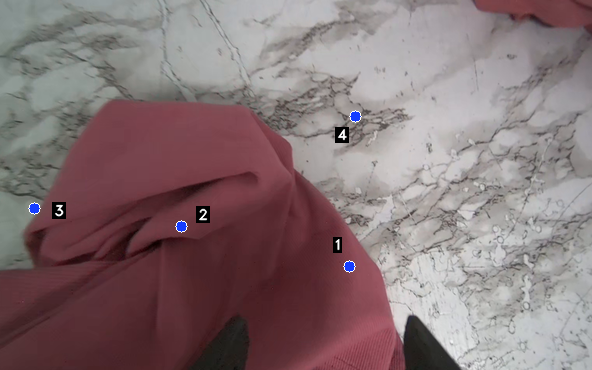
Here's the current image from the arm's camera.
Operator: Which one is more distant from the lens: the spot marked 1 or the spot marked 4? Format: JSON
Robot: {"answer": "spot marked 4"}
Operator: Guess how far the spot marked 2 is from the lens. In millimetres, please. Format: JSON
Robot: {"answer_mm": 165}
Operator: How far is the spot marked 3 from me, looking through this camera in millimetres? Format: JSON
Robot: {"answer_mm": 218}
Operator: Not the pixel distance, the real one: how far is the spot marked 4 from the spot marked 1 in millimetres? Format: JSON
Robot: {"answer_mm": 118}
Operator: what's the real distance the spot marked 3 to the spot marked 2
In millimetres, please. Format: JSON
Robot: {"answer_mm": 138}
